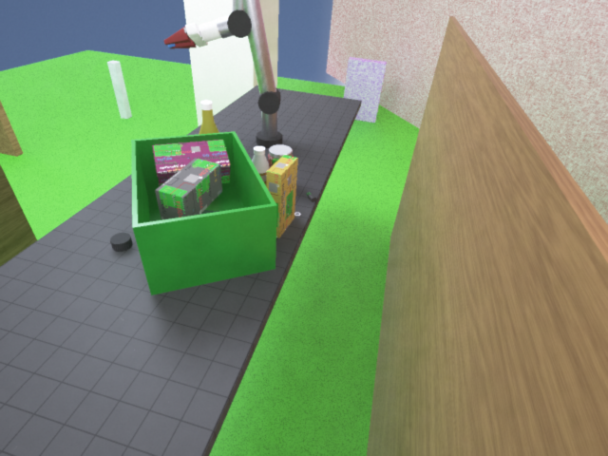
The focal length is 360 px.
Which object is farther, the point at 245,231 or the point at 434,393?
the point at 245,231

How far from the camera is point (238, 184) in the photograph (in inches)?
39.66

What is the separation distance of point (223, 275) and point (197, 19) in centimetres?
201.2

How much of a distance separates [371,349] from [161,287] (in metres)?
1.15

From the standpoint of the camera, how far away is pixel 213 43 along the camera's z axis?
7.275ft

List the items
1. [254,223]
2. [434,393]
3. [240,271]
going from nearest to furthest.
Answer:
[434,393] → [254,223] → [240,271]

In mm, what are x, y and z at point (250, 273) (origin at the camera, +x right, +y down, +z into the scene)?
(-117, 98, 781)

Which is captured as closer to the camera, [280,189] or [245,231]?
[245,231]

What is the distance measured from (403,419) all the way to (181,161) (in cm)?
76.4

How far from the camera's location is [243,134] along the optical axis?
1.39 meters

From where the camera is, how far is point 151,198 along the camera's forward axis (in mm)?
991

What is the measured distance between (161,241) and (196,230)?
2.56 inches

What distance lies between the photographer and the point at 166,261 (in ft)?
2.24

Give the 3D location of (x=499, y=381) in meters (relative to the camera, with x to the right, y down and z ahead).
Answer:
(0.202, 0.159, 0.371)

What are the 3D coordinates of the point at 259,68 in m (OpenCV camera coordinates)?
(-0.143, -0.515, 1.159)

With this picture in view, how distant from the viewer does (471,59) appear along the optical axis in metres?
0.87

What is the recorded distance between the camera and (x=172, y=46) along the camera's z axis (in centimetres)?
114.6

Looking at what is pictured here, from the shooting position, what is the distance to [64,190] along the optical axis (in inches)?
96.96

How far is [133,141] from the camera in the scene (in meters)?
0.89

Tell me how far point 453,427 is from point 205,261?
503 millimetres

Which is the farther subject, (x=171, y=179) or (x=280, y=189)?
(x=280, y=189)

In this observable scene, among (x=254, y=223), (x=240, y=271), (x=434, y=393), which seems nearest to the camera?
(x=434, y=393)

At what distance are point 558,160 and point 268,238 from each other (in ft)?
1.67
